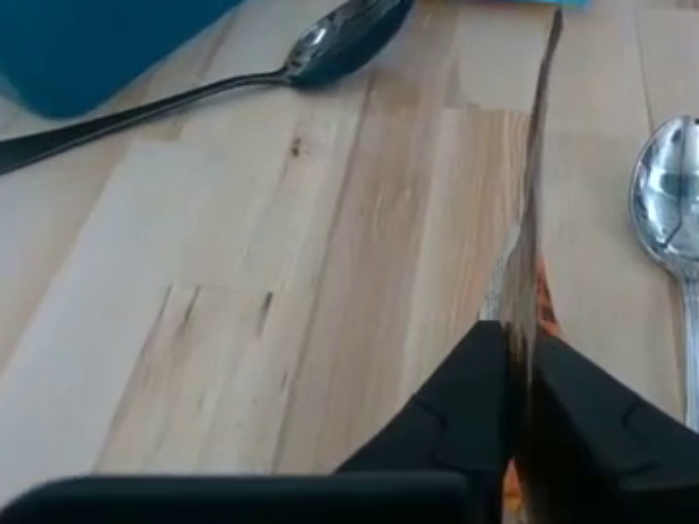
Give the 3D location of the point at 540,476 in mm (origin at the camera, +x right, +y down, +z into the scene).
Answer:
(25, 28, 78)

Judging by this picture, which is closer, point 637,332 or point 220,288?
point 637,332

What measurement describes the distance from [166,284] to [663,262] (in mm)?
177

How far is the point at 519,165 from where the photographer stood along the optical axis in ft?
0.805

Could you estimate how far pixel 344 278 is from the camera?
0.228m

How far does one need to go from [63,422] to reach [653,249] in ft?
0.661

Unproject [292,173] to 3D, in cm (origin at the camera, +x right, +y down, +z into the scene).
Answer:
(-2.2, -3.6, 26.2)

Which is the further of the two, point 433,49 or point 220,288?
point 433,49

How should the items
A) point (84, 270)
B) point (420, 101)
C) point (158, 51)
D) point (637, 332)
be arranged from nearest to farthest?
point (637, 332)
point (84, 270)
point (420, 101)
point (158, 51)

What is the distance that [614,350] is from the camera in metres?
0.194

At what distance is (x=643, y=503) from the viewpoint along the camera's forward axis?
0.158 feet

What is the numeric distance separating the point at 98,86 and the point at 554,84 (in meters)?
0.203

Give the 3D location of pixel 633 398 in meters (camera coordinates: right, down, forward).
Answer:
(0.034, 0.016, 0.071)

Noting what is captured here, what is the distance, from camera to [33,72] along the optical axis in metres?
0.276

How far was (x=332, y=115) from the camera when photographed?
0.912ft

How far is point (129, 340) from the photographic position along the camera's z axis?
22.9 centimetres

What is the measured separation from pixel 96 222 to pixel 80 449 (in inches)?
3.62

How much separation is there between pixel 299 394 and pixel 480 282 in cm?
7.1

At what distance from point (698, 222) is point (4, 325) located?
24.3 cm

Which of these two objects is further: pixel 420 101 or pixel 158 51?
pixel 158 51

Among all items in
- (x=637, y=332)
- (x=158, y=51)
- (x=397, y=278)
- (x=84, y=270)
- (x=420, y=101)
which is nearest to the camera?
(x=637, y=332)

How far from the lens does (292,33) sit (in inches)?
12.48

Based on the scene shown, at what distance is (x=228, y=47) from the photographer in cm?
31.7
